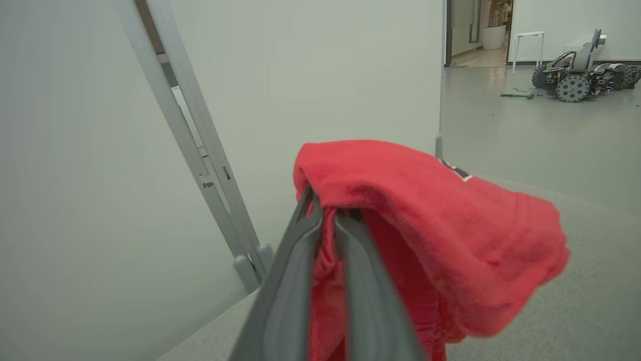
- What's the length of the vector from the point at (245, 285) to the wheeled machine seen at (580, 75) (inches)?
- Approx. 122.1 inches.
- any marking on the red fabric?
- A small black and white mark
- The point at (52, 164) nearer to the lens than the point at (177, 321)? Reply YES or NO.
- YES.
- Pick the farther one: the wheeled machine seen at (580, 75) or the point at (183, 236).
- The wheeled machine seen at (580, 75).
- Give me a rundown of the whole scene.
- A gripper with two dark grey fingers is holding up a piece of red fabric in the middle of the view. Pale wall panels with metal framing stand behind it and to the left. At the upper right there's an open floor with wheeled equipment, a small white stool or table, and a doorway with a potted plant beyond.
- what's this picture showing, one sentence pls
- A robot-style gripper pinching a red cloth item in a room with pale partition walls and a grey floor.
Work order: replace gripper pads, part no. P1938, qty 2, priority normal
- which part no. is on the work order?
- P1938
